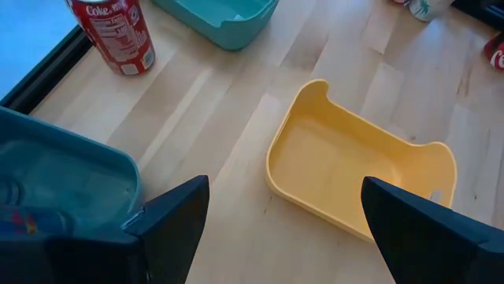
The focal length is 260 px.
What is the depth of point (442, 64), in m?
0.442
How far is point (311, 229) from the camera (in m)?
0.326
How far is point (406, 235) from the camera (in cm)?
7.6
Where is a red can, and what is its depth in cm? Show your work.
Pixel: (109, 33)
Endpoints: (91, 41), (145, 23)
Apparent size = √((145 - 91)² + (41 - 23)²) = 57 px
Actual size ≈ 6.1 cm
Distance = focal length · actual size / apparent size = 260 · 6.1 / 57 = 27.8 cm
